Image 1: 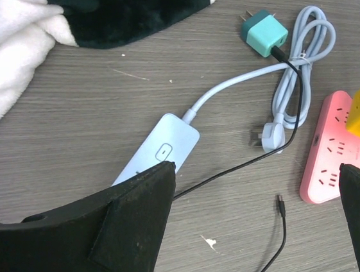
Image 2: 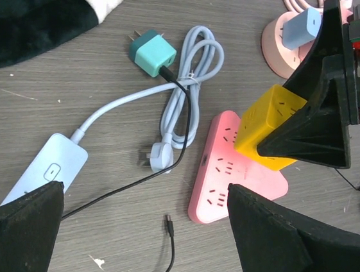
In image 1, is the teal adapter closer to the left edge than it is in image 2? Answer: no
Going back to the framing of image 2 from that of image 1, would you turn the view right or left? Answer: right
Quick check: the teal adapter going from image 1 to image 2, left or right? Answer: left
